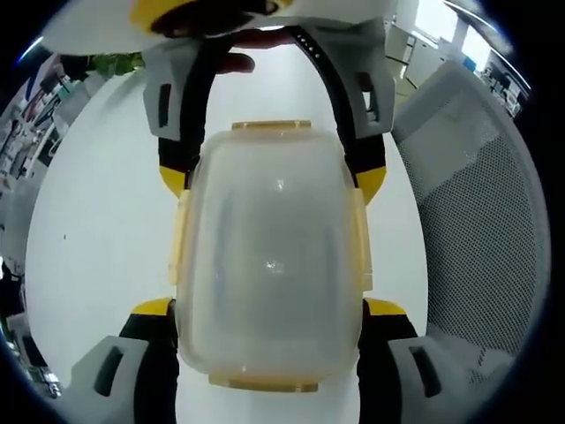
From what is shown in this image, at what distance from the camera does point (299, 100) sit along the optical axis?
0.830 feet

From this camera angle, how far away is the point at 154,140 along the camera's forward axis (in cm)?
24.1

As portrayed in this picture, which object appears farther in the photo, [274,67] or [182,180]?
[274,67]

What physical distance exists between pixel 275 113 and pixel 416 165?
22.1 centimetres

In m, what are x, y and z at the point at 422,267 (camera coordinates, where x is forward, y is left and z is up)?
(0.154, -0.161, -0.059)

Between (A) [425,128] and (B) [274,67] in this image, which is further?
(B) [274,67]

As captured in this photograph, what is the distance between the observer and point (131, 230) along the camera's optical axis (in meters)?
0.187

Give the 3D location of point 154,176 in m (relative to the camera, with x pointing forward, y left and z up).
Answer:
(0.214, 0.169, 0.051)

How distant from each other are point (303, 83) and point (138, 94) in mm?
449

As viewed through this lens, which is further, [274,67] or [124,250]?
[274,67]

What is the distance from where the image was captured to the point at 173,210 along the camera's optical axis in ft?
0.633

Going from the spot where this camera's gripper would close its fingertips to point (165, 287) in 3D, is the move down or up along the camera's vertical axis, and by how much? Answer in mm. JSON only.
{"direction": "down", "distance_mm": 28}

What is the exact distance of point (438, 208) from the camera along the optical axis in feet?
0.586

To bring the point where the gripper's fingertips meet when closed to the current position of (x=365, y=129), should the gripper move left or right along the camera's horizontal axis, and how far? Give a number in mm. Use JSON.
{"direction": "right", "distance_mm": 46}

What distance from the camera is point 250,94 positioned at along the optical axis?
0.264 metres

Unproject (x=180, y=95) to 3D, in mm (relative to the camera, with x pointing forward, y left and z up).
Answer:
(69, 47, 57)

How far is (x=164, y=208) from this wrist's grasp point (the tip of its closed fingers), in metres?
0.160

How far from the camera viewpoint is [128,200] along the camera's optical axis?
0.203m

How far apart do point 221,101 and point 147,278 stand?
0.284m

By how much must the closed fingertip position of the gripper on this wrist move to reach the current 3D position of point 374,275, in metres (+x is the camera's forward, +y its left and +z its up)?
(0.033, -0.097, -0.009)

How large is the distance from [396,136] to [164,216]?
0.349 meters

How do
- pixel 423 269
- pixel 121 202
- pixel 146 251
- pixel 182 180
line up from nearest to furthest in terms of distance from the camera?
pixel 182 180, pixel 423 269, pixel 146 251, pixel 121 202

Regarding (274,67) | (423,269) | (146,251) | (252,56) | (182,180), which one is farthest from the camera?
(252,56)

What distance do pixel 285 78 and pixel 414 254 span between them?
1.141 ft

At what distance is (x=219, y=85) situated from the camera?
28.6 cm

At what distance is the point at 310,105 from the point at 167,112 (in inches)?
9.01

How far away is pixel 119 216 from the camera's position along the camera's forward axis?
195 millimetres
